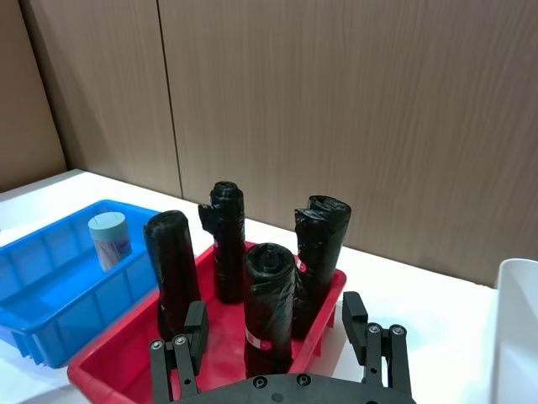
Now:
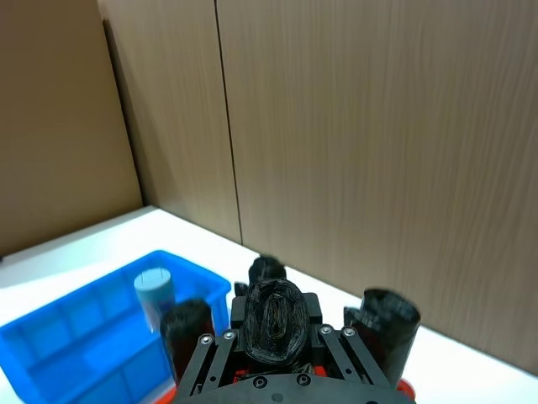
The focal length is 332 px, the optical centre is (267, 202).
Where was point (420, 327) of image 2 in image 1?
[344, 248]
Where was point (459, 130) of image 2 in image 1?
[372, 81]
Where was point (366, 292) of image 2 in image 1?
[310, 197]
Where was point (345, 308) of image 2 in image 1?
[296, 210]
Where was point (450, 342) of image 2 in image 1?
[366, 256]
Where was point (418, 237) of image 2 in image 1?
[341, 172]
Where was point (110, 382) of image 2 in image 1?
[84, 303]
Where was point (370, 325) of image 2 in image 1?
[316, 217]
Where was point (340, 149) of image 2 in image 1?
[278, 100]
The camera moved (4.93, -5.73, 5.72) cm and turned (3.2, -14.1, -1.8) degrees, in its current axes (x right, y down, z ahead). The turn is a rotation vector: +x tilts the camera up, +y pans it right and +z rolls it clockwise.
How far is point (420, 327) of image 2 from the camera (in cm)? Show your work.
Match in image 1: (344, 248)
Lens distortion: small
Corrected for the turn = (344, 248) rotated by (-3.2, 14.1, 1.8) degrees = (437, 277)
Parallax in y = 277 - 327 = -50 px
Pixels from centre = 277 - 202 = 75 px
Depth = (focal length * move down - pixels from centre * move ahead) / parallax = (332 * (-5.73) - 75 * 5.72) / (-50) = (-1902.36 - 429) / (-50) = -2331.36 / (-50) = 46.6 cm
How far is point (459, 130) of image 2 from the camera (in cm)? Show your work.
Match in image 1: (372, 81)
Lens distortion: small
Corrected for the turn = (372, 81) rotated by (-3.2, 14.1, 1.8) degrees = (472, 94)
Parallax in y = 94 - 130 = -36 px
Pixels from centre = 94 - 202 = -108 px
Depth = (focal length * move down - pixels from centre * move ahead) / parallax = (332 * (-5.73) - (-108) * 5.72) / (-36) = (-1902.36 - (-617.76)) / (-36) = -1284.6 / (-36) = 35.7 cm
